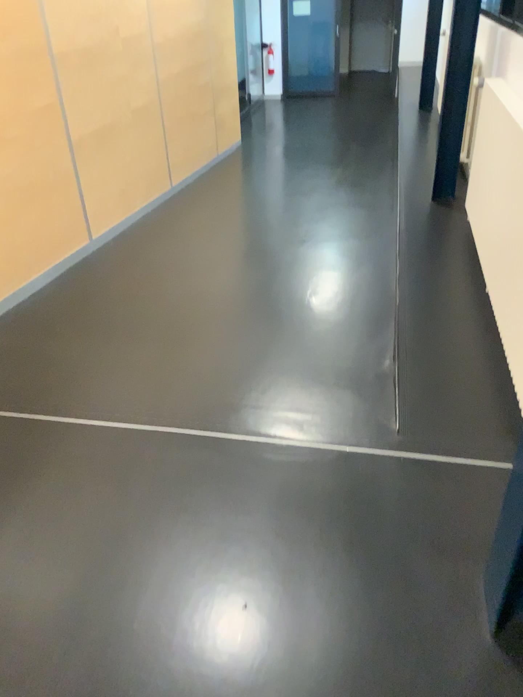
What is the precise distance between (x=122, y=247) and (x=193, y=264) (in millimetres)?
667

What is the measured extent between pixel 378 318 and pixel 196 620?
1.79 m

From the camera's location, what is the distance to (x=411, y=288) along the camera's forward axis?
10.00ft

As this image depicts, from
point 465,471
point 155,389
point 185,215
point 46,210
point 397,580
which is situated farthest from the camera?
point 185,215

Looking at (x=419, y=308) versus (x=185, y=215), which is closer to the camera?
(x=419, y=308)

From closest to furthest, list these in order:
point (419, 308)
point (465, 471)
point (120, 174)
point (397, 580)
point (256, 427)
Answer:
point (397, 580)
point (465, 471)
point (256, 427)
point (419, 308)
point (120, 174)

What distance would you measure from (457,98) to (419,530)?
3022 millimetres

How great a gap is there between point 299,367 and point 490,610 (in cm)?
126

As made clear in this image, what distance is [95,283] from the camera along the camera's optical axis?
3449 millimetres

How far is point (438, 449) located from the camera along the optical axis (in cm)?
197

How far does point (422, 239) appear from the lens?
141 inches

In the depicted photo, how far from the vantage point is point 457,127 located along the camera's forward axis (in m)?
3.82

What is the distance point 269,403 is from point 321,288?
1.16m

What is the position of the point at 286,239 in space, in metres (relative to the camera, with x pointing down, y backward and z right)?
(-0.71, -4.04, 0.18)

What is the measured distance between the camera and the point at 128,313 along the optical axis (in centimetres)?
305

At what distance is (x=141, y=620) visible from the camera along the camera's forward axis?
148 centimetres

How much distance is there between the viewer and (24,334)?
286 cm

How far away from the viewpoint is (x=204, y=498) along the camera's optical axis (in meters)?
1.83

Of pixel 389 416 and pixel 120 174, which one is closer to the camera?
pixel 389 416

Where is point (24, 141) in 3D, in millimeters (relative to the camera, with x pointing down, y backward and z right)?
(-1084, -3141, -1281)

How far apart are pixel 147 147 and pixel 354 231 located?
1.97 m

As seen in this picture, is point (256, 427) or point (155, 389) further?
point (155, 389)

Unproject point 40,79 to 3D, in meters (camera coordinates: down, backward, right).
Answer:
(-1.47, -3.24, -1.23)
